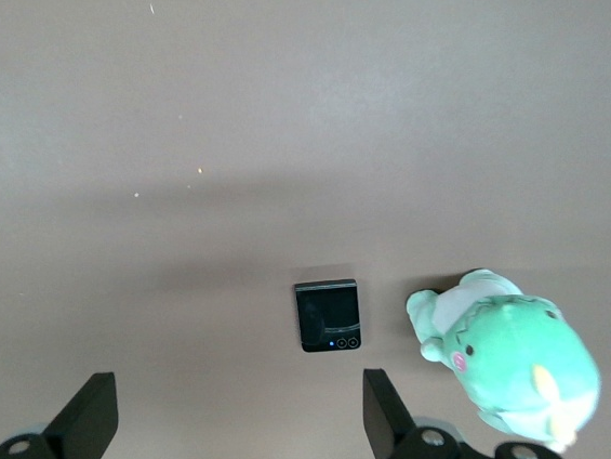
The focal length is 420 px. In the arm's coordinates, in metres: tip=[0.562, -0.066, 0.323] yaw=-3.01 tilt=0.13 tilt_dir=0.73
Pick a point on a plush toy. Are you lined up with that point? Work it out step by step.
Plush toy: at (522, 365)
Spot straight below the gripper: (286, 224)
Gap right in the image ≈ 0.183 m
Gap up in the image ≈ -0.071 m
Image right, in the arm's axes = (cos(yaw), sin(yaw)) = (cos(-3.01), sin(-3.01)) = (-0.991, -0.131)
Image up, in the arm's axes = (-sin(yaw), cos(yaw)) = (0.131, -0.991)
Move = gap right × image right + gap up × image up = 0.183 × (-0.991, -0.131) + (-0.071) × (0.131, -0.991) = (-0.191, 0.046) m
Goal = tip + move = (0.562, -0.066) + (-0.191, 0.046) = (0.371, -0.020) m
Distance to move = √((-0.191)² + 0.046²) = 0.196 m
Lined up (within 0.02 m)? 0.196 ≥ 0.02, so no
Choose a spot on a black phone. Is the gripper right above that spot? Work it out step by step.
Black phone: at (326, 304)
Spot straight below the gripper: (286, 224)
Gap right in the image ≈ 0.046 m
Gap up in the image ≈ -0.094 m
Image right, in the arm's axes = (cos(yaw), sin(yaw)) = (cos(-3.01), sin(-3.01)) = (-0.991, -0.131)
Image up, in the arm's axes = (-sin(yaw), cos(yaw)) = (0.131, -0.991)
Move = gap right × image right + gap up × image up = 0.046 × (-0.991, -0.131) + (-0.094) × (0.131, -0.991) = (-0.058, 0.087) m
Goal = tip + move = (0.562, -0.066) + (-0.058, 0.087) = (0.504, 0.021) m
Distance to move = √((-0.058)² + 0.087²) = 0.105 m
Lined up (within 0.02 m)? 0.105 ≥ 0.02, so no
